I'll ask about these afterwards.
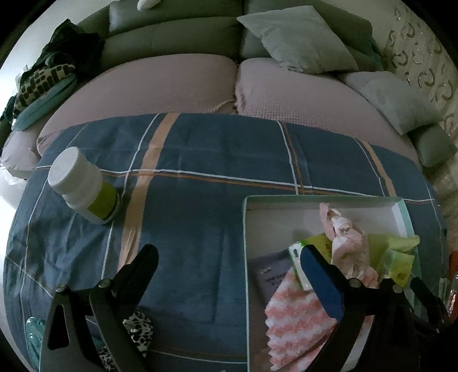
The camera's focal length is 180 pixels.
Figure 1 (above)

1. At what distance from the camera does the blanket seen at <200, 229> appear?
About 18.8 centimetres.
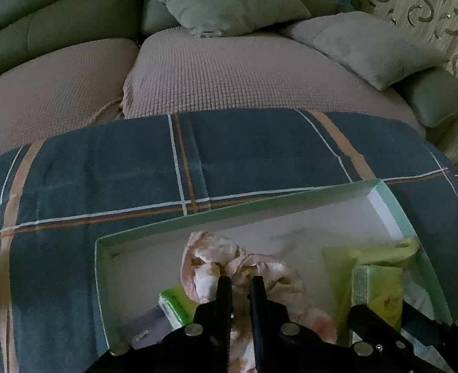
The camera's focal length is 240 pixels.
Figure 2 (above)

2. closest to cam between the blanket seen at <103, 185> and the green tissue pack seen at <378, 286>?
The green tissue pack.
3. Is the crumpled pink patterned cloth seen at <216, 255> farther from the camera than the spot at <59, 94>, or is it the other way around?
The spot at <59, 94>.
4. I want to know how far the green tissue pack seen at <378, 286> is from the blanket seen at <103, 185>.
About 25.5 centimetres.
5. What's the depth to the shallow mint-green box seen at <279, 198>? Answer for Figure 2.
About 19.9 centimetres.
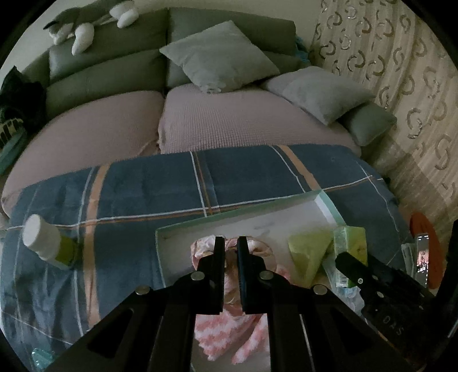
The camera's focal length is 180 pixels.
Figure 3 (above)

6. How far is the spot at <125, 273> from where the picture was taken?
About 19.8 centimetres.
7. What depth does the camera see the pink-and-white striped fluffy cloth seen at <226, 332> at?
About 14.5 centimetres.
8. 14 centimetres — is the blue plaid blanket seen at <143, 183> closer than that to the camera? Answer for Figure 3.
No.
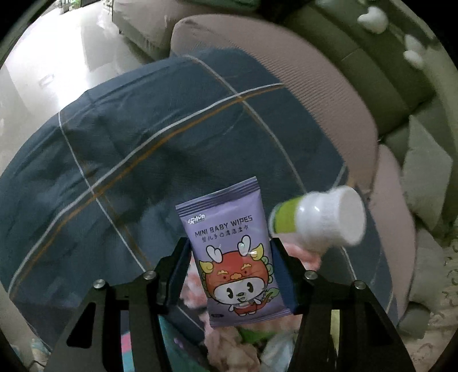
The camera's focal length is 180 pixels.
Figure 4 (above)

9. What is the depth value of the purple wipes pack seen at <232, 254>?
About 10.4 centimetres.
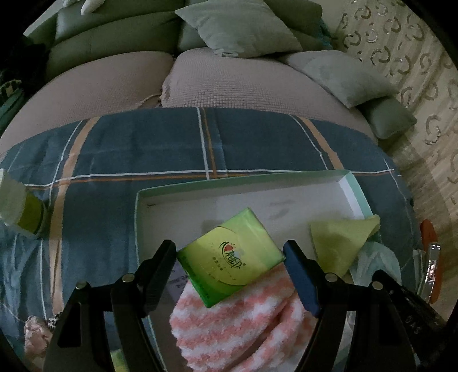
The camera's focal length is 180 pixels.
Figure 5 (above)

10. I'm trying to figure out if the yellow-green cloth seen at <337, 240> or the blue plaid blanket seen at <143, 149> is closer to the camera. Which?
The yellow-green cloth.
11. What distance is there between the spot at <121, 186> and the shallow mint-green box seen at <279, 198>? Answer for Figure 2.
About 15.0 centimetres.
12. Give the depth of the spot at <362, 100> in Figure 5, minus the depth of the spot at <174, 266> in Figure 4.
32.4 centimetres.
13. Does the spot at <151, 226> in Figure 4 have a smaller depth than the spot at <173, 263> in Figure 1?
Yes.
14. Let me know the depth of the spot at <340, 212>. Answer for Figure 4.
About 9.4 centimetres.
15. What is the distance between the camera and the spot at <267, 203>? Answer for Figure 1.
About 18.8 centimetres.
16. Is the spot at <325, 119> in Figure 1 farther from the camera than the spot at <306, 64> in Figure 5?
No.
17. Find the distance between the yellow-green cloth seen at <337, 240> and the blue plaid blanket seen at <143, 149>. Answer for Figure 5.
About 25.6 centimetres.
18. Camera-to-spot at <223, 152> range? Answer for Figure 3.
About 37.5 centimetres.
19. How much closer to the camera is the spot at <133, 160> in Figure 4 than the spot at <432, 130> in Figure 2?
40.5 centimetres.
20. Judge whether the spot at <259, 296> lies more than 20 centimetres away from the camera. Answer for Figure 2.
No.
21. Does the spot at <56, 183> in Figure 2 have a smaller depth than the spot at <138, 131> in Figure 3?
Yes.
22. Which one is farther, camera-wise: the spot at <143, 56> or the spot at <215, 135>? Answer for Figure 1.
The spot at <143, 56>.
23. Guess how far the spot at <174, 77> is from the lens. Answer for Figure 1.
About 40.0 centimetres.
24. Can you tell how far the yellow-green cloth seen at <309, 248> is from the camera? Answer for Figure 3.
About 20.7 centimetres.
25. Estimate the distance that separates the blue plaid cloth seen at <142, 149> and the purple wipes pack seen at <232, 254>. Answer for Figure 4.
About 11.6 centimetres.
